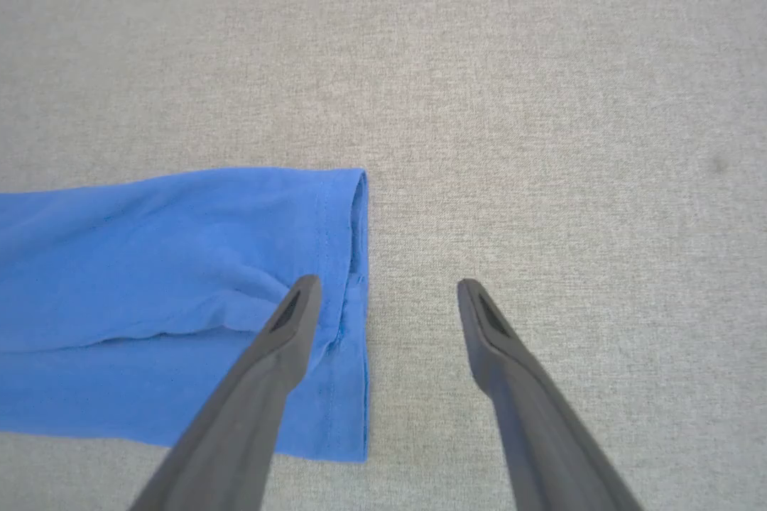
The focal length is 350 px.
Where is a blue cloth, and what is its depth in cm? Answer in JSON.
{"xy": [106, 288], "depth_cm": 19.0}
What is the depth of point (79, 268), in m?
0.19
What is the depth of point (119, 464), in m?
0.19
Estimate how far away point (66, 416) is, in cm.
18.5
